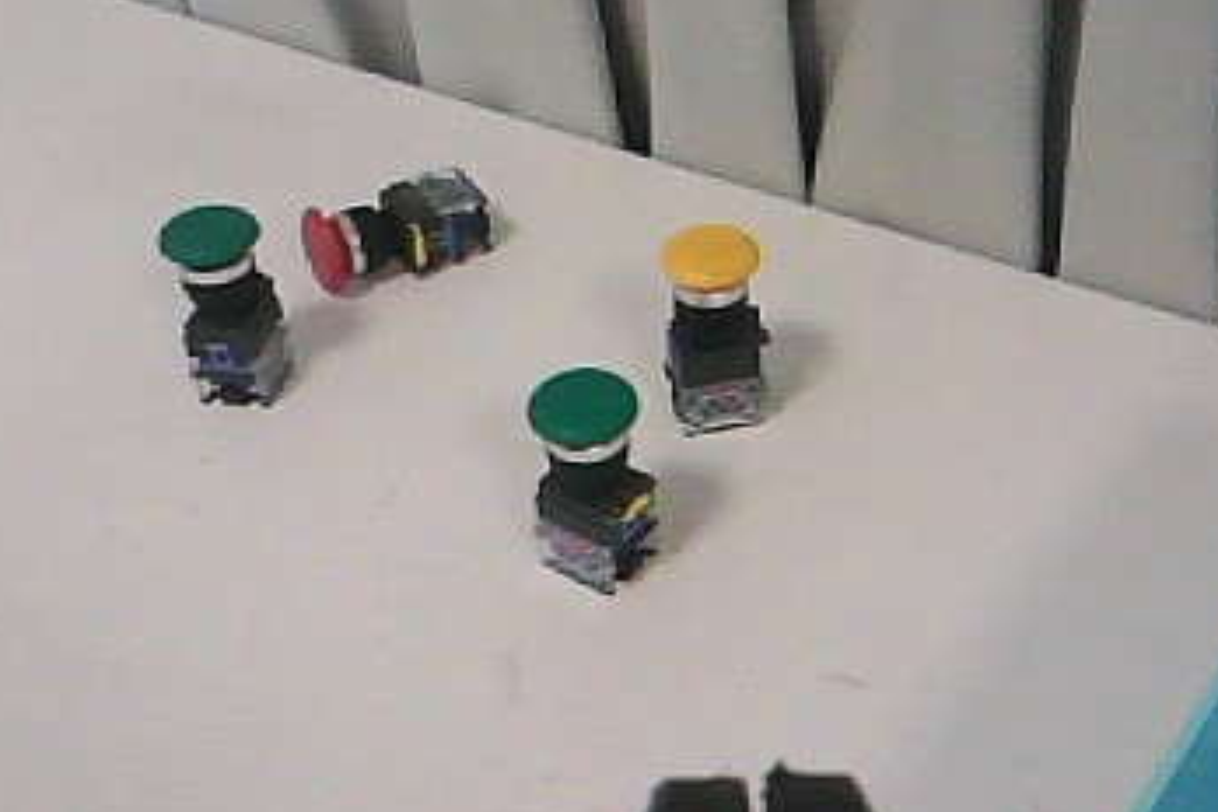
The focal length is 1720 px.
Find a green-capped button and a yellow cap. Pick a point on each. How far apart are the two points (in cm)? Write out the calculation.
Green-capped button: at (586, 404), depth: about 59.6 cm
Yellow cap: at (708, 260), depth: about 65.5 cm
Gap in the image plane: about 7.1 cm
Depth gap = 65.5 - 59.6 = 5.9 cm
Distance = sqrt(gap in the image plane^2 + depth gap^2) = sqrt(7.1^2 + 5.9^2) = 9.2 cm
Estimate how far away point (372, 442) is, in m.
0.695
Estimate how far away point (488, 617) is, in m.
0.623
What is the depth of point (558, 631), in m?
0.619
